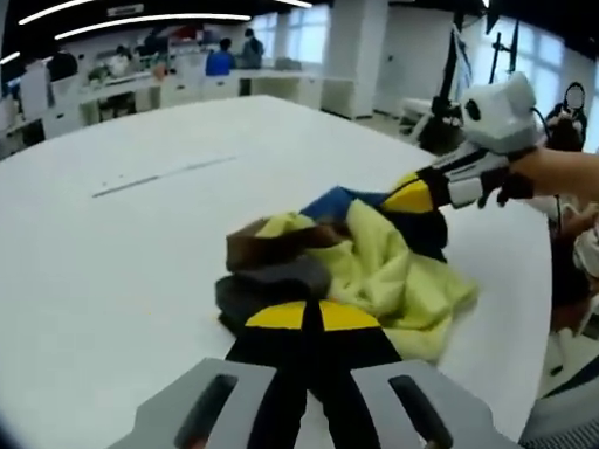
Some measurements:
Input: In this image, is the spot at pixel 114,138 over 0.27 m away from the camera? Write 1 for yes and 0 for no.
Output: 1
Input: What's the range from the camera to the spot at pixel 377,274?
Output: 0.180 m
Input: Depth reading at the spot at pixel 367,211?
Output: 0.234 m
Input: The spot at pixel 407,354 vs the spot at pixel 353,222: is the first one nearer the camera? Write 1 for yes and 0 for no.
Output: 1
